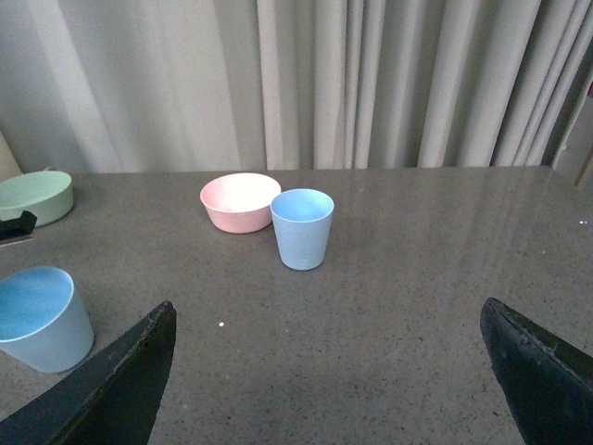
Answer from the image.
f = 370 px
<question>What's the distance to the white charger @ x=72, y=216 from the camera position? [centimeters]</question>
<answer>No white charger in view, so I can't say.</answer>
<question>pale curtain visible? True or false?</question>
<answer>true</answer>
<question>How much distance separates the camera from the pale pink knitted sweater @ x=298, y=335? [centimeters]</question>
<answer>I can't find the pale pink knitted sweater in this picture.</answer>
